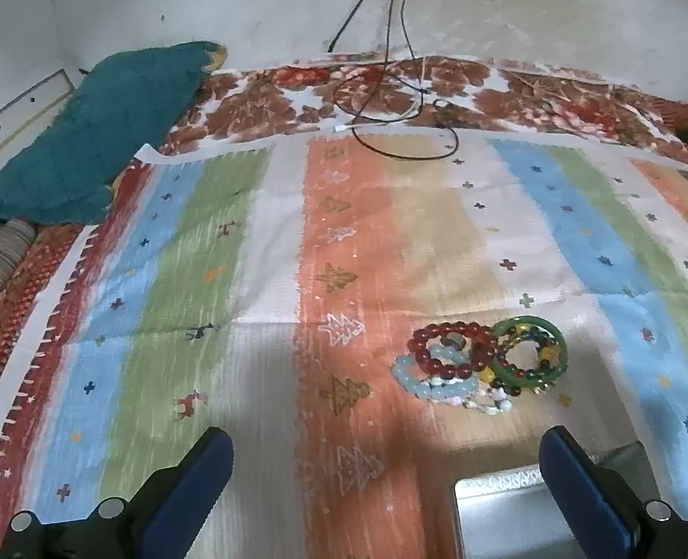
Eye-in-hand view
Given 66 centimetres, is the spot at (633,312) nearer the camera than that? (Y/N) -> Y.
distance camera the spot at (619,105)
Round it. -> 73 centimetres.
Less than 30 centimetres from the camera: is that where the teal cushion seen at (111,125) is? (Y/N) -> N.
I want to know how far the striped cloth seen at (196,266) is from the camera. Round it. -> 42 centimetres.
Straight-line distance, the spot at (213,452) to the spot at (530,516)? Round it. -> 23 centimetres.
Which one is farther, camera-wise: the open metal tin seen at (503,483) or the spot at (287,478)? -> The spot at (287,478).
